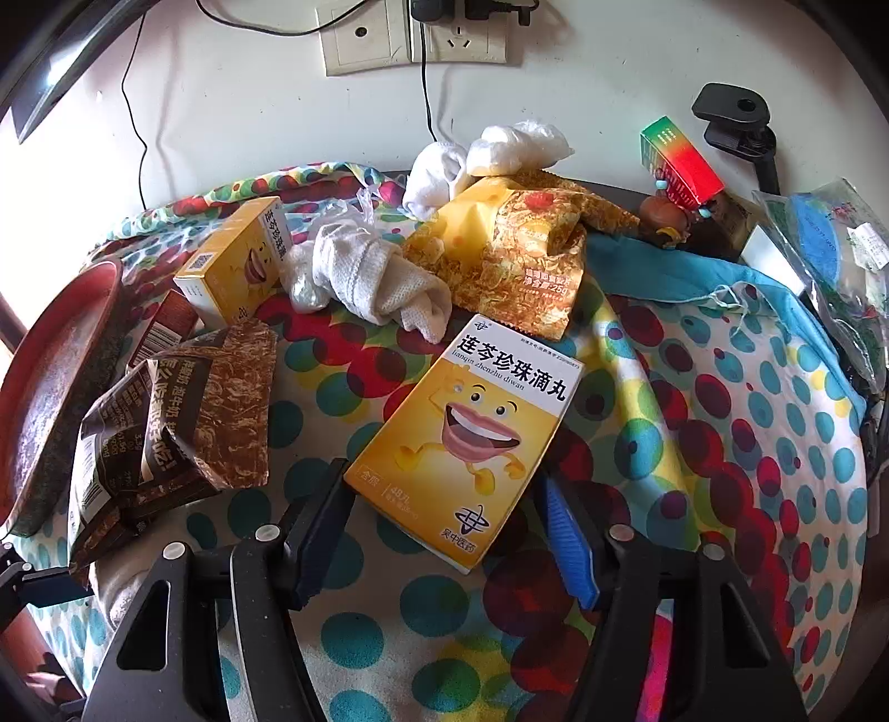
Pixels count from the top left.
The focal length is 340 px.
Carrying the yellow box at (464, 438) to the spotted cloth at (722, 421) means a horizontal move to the right in the frame.
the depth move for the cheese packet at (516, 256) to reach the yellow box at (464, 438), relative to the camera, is closer
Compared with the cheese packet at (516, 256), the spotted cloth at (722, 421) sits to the right in the photo.
